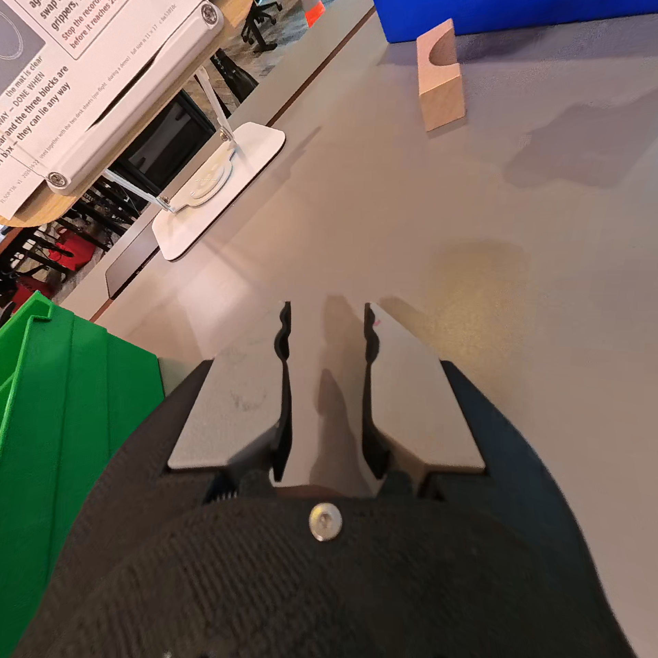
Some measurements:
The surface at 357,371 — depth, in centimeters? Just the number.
17.0
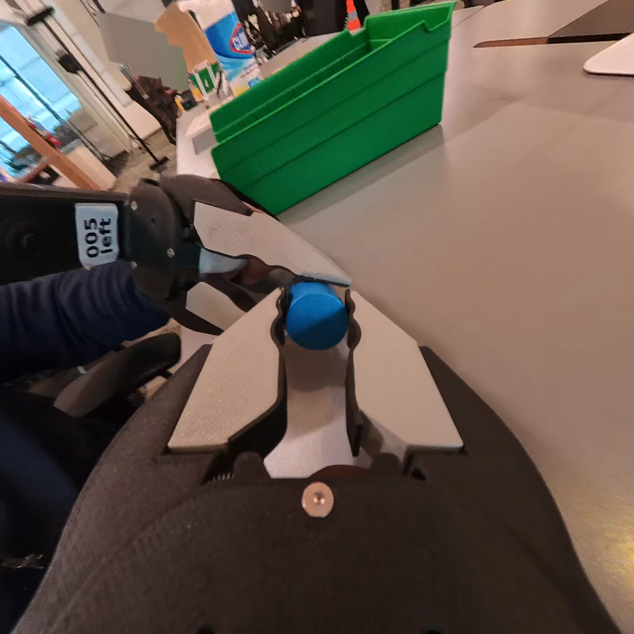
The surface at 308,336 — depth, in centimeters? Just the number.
12.5
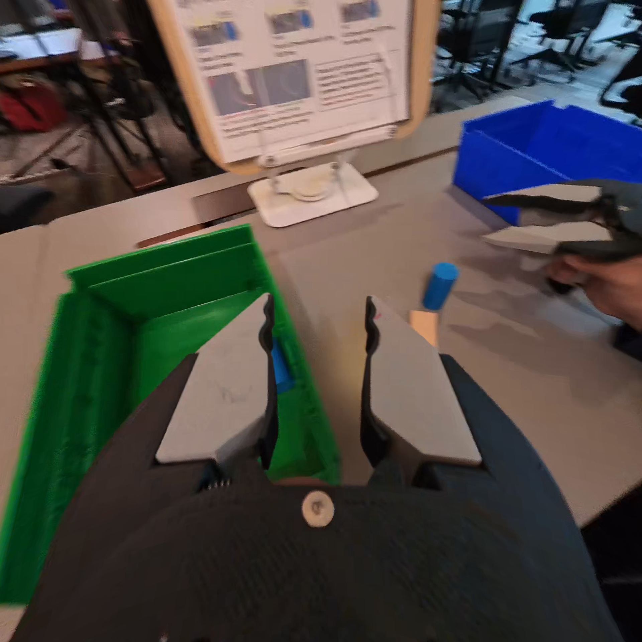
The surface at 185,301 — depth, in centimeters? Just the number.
37.8
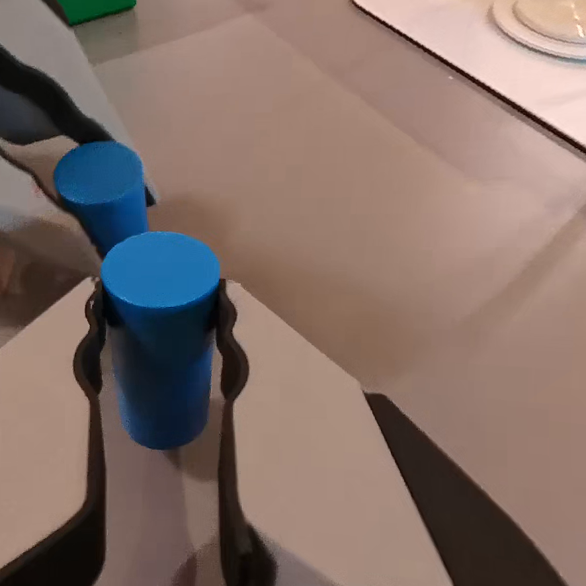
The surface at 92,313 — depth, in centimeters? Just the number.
11.0
